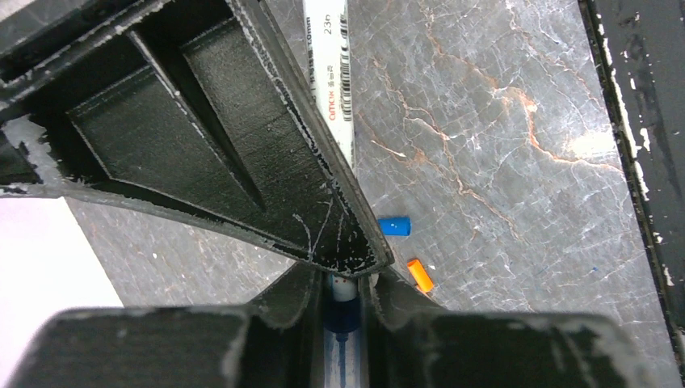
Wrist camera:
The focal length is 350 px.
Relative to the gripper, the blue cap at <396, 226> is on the right.
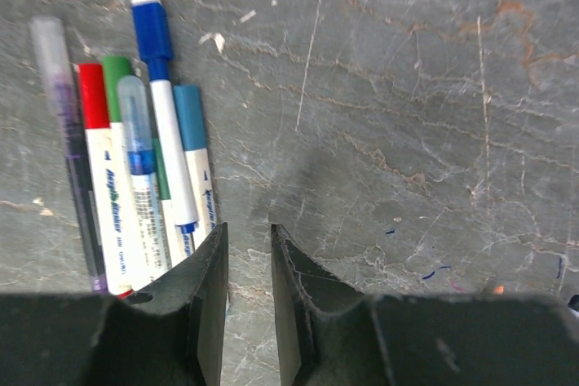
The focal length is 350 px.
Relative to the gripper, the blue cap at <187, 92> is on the left.
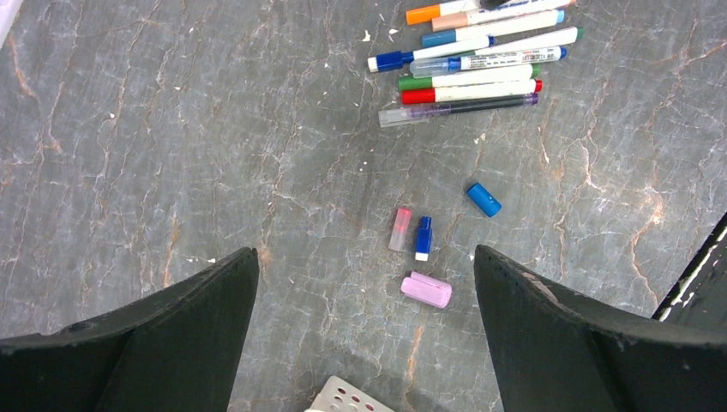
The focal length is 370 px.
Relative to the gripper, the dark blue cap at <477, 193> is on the right.
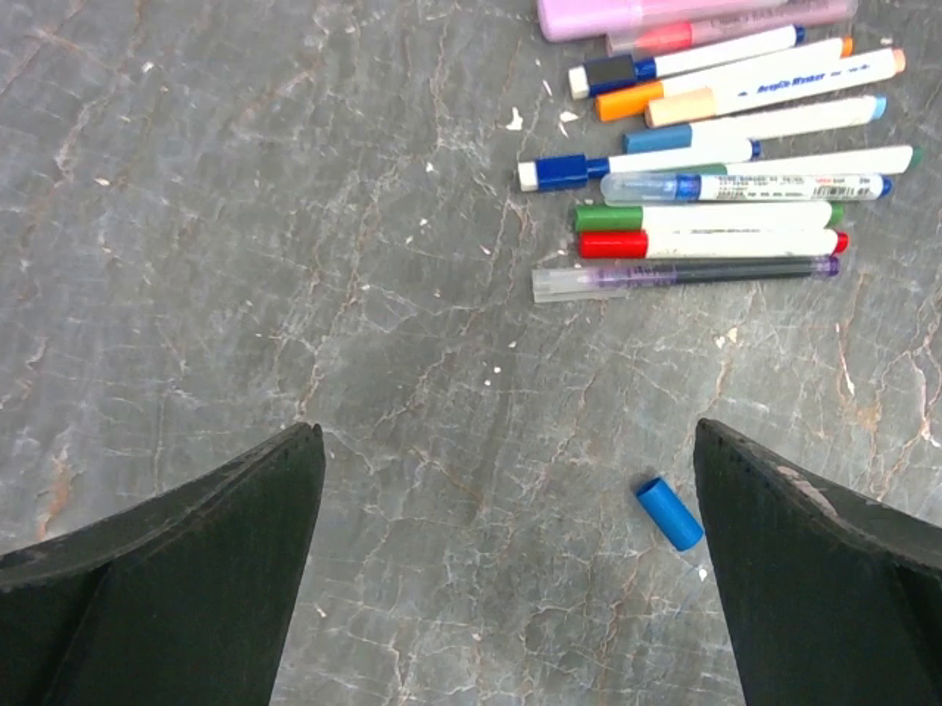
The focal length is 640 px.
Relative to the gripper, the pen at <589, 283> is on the right.
